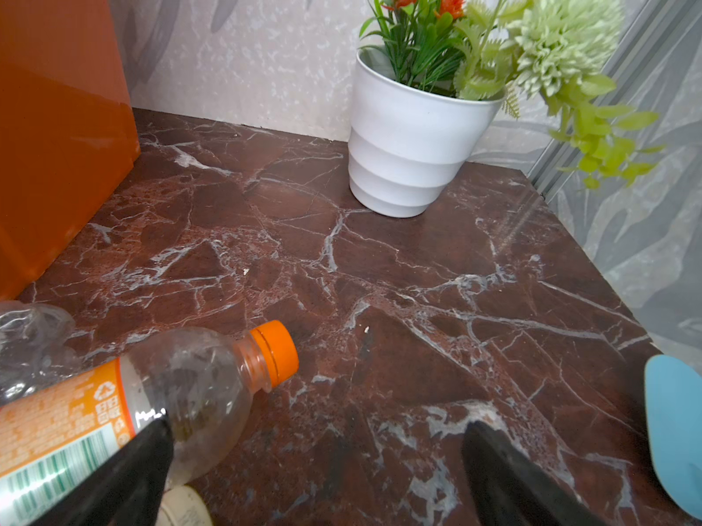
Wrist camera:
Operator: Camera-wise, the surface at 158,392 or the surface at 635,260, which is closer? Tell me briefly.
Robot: The surface at 158,392, I think.
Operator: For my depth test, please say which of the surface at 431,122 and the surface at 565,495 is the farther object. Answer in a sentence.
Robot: The surface at 431,122 sits farther back.
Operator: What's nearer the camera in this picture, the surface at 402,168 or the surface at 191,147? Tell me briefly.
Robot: The surface at 402,168.
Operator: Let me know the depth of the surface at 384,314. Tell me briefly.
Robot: Looks like 23.1 centimetres.
